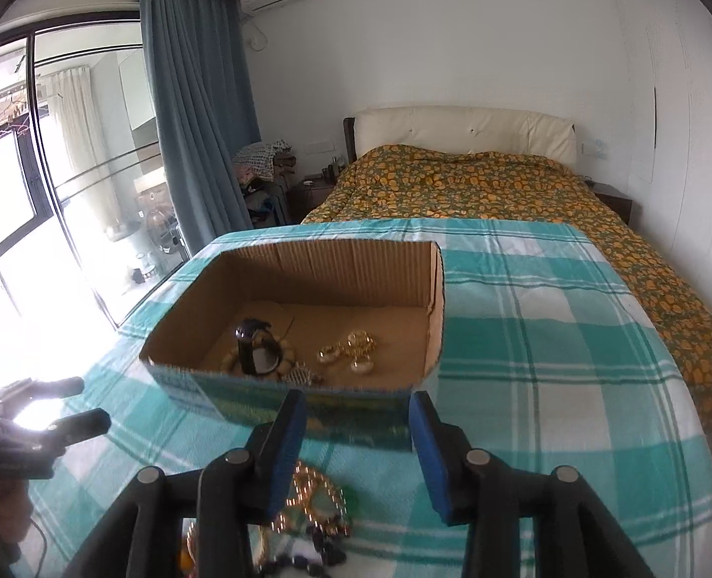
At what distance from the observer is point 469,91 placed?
1.820m

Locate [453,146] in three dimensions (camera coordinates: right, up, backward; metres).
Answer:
(0.668, 1.007, -1.914)

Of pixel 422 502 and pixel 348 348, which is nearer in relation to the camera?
pixel 422 502

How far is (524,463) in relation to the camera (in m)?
0.193

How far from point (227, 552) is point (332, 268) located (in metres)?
0.346

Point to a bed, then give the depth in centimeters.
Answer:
[488,184], 168.9 centimeters

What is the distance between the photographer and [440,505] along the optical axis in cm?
6.0

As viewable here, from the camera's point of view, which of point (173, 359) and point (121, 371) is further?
point (121, 371)

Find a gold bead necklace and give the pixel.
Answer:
[311,495]

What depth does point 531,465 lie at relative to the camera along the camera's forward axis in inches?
7.46

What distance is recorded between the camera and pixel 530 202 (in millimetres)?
1459

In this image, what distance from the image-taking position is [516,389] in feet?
0.839

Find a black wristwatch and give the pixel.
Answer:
(254,345)

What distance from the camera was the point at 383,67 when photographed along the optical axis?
1.868 metres

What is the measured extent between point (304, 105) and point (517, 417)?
2584 mm

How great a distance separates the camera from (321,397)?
19.9cm

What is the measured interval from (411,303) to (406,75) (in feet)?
7.269

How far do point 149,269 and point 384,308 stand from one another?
2.897 m

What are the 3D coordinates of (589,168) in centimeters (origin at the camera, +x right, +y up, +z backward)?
(185.8, 102.4, -181.1)
